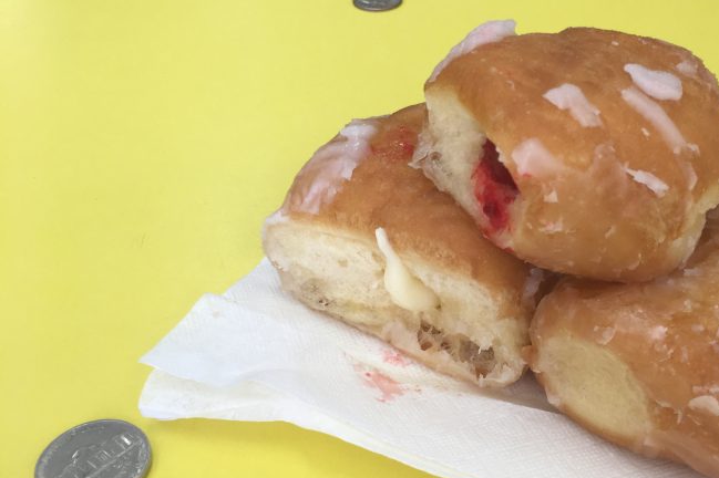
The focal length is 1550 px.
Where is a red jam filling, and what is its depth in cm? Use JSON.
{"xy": [493, 188], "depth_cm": 29.7}
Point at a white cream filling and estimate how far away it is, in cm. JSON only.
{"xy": [403, 280], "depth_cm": 31.3}
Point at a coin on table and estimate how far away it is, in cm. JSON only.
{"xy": [93, 465], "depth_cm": 30.8}
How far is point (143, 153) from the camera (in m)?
0.412
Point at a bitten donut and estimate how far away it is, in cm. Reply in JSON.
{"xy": [581, 147], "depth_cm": 28.6}
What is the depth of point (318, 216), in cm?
32.5
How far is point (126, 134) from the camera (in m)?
0.421
